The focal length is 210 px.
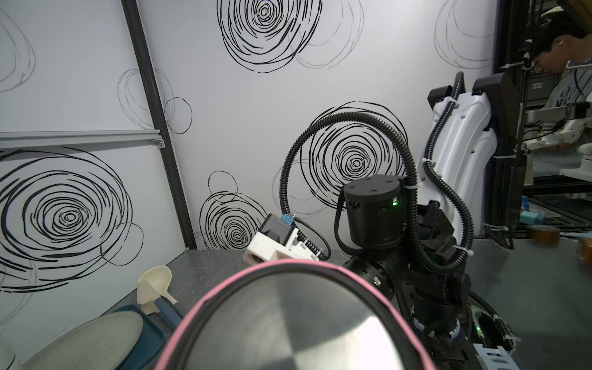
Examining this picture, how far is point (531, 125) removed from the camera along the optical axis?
1.585 feet

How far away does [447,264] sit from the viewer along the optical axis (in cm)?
22.6

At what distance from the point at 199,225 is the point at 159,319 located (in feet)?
1.307

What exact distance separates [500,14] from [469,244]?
55.5cm

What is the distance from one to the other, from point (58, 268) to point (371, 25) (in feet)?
3.130

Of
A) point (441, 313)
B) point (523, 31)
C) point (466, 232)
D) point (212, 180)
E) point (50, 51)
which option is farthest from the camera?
point (212, 180)

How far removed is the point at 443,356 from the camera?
30.2 centimetres

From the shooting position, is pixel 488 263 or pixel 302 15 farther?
pixel 302 15

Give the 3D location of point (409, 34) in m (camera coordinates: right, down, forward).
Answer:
(0.294, -0.366, 0.527)

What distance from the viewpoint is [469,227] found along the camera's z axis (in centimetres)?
24.6

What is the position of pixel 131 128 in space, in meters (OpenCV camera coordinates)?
(-0.523, -0.177, 0.663)

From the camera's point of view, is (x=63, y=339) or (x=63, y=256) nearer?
(x=63, y=339)

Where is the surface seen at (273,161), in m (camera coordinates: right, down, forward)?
(-0.071, -0.080, 0.696)

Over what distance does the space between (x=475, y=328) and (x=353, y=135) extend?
475mm

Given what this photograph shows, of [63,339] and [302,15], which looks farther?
[302,15]

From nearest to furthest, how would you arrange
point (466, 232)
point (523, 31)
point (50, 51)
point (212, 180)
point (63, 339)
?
point (466, 232), point (63, 339), point (523, 31), point (50, 51), point (212, 180)

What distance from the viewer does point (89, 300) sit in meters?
0.531

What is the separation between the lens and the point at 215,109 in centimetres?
70.0

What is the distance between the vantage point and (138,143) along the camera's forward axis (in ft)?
2.249

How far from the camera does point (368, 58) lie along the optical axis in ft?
1.841

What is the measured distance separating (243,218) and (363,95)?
558mm

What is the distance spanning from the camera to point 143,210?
687 mm

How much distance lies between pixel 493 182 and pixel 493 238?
0.477 ft
